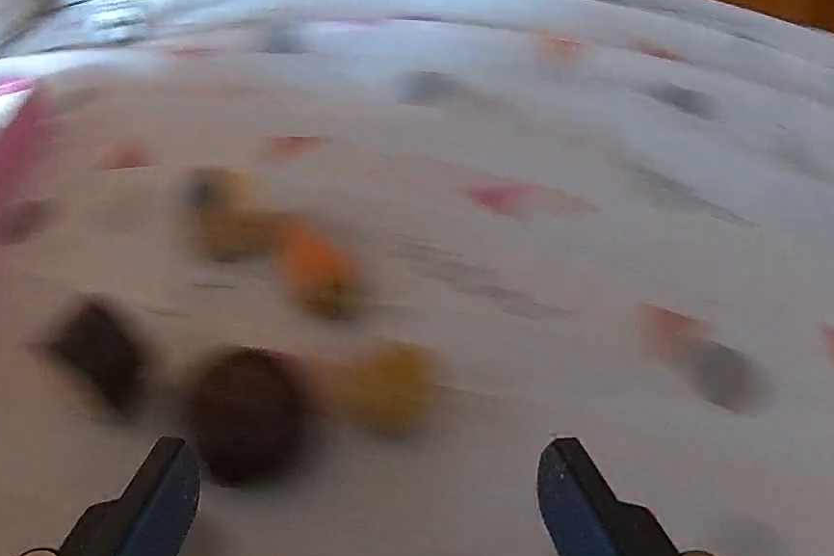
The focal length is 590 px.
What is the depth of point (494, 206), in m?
0.241
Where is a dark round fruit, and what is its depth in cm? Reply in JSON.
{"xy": [247, 406], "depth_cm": 16.0}
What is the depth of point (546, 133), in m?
0.270
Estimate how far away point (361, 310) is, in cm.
20.9
